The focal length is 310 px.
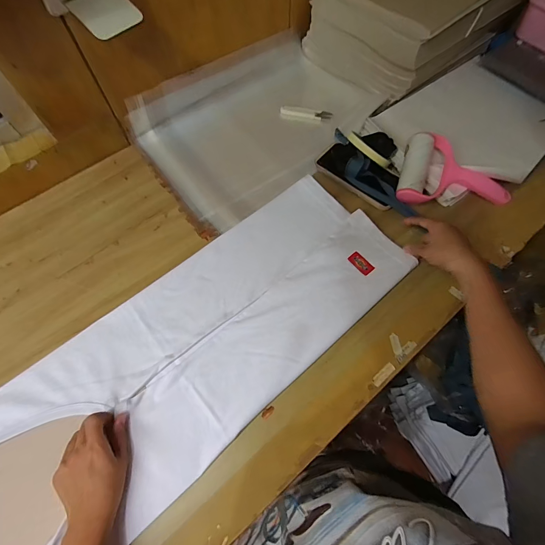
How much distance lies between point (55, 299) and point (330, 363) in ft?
1.390

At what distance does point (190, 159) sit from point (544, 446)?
0.614 metres

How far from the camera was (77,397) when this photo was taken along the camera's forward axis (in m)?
0.403

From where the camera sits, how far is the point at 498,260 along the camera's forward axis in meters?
0.491

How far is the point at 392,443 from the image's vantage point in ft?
3.706

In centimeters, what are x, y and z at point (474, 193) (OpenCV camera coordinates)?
(34.3, -13.4, 52.1)

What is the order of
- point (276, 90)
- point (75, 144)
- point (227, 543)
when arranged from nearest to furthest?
1. point (227, 543)
2. point (75, 144)
3. point (276, 90)

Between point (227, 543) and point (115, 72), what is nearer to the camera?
point (227, 543)

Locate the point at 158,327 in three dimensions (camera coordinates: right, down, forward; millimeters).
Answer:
(-164, 79, 443)

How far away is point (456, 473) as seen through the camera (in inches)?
27.56

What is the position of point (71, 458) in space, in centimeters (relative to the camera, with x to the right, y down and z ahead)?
(-22.2, 20.5, 33.9)

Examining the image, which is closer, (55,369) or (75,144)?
(55,369)

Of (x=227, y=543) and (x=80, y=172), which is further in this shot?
(x=80, y=172)

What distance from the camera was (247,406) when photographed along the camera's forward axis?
397 millimetres

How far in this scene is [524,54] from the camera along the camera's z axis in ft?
2.006

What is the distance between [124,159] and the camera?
58.3 cm

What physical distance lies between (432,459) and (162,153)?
921 mm

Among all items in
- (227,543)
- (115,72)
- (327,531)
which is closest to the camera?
(327,531)

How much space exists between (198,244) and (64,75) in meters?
0.310

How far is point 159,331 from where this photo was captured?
440mm

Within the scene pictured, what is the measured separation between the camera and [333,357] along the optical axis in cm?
42.5

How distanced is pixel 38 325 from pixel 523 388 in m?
0.628

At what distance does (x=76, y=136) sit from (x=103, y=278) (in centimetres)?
25.5
